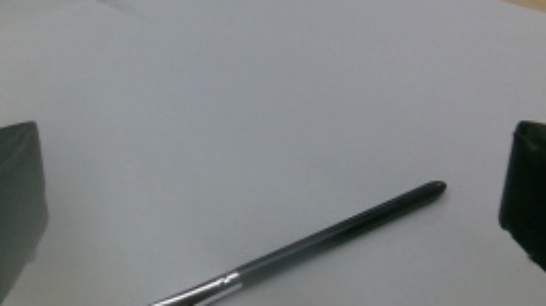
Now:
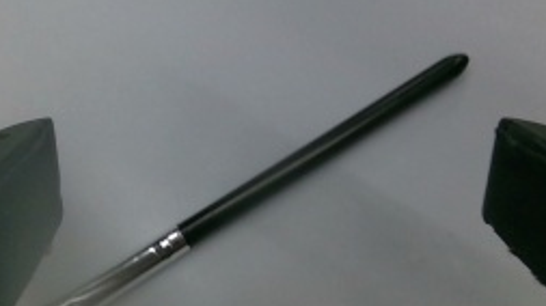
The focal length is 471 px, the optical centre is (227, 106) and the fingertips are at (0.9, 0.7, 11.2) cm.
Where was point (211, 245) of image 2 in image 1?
[257, 288]
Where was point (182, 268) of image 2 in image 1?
[235, 301]
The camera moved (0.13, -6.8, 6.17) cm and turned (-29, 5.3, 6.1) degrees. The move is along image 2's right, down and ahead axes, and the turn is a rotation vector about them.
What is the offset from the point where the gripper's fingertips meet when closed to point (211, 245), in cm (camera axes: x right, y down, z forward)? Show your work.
Match in image 1: (257, 288)
Lens distortion: small
With the camera's turn undone = (257, 288) rotated by (29, -5.3, -6.1) degrees = (218, 39)
Shift in y = 39 - 245 = -206 px
Pixels from centre = 39 - 106 = -67 px
Depth = (focal length · move down - pixels from centre · move ahead) / shift = (471 · (-6.8) - (-67) · 6.17) / (-206) = (-3202.8 - (-413.39)) / (-206) = -2789.41 / (-206) = 13.5 cm
Right of the camera = (x - centre x) · depth / focal length = (211 - 227) · 13.5 / 471 = -0.5 cm
Down from the camera = (y - centre y) · depth / focal length = (245 - 106) · 13.5 / 471 = 4.0 cm
Offset = (right, down, depth) - fingertips = (-0.5, 4.0, 13.5) - (0.9, 0.7, 11.2) = (-1.4, 3.3, 2.3) cm
Is that point where the fingertips would close? no
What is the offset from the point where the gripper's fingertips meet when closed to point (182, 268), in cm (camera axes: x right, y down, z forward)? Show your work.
Match in image 1: (235, 301)
Lens distortion: small
With the camera's turn undone = (235, 301) rotated by (29, -5.3, -6.1) degrees = (198, 53)
Shift in y = 53 - 268 = -215 px
Pixels from centre = 53 - 106 = -53 px
Depth = (focal length · move down - pixels from centre · move ahead) / shift = (471 · (-6.8) - (-53) · 6.17) / (-215) = (-3202.8 - (-327.01)) / (-215) = -2875.79 / (-215) = 13.4 cm
Right of the camera = (x - centre x) · depth / focal length = (182 - 227) · 13.4 / 471 = -1.3 cm
Down from the camera = (y - centre y) · depth / focal length = (268 - 106) · 13.4 / 471 = 4.6 cm
Offset = (right, down, depth) - fingertips = (-1.3, 4.6, 13.4) - (0.9, 0.7, 11.2) = (-2.2, 3.9, 2.2) cm
Is that point where the fingertips would close? no
